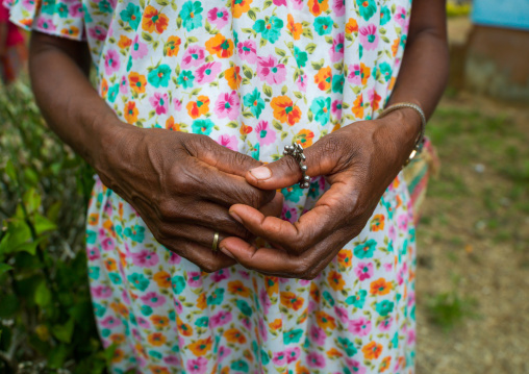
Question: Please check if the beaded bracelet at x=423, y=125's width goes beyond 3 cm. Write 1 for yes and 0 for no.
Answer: 1

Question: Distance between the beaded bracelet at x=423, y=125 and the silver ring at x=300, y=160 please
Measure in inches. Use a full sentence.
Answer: In the real scene, the beaded bracelet at x=423, y=125 and the silver ring at x=300, y=160 are separated by 6.8 in, point to point.

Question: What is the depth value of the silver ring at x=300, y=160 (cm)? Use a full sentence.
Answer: Looking through the camera, the silver ring at x=300, y=160 is about 55.1 cm away.

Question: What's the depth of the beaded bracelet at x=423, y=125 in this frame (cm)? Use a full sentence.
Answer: The camera is separated from the beaded bracelet at x=423, y=125 by 65.3 cm.

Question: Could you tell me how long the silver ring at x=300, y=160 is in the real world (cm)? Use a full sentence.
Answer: Judging from the image, the silver ring at x=300, y=160 is about 4.0 cm long.

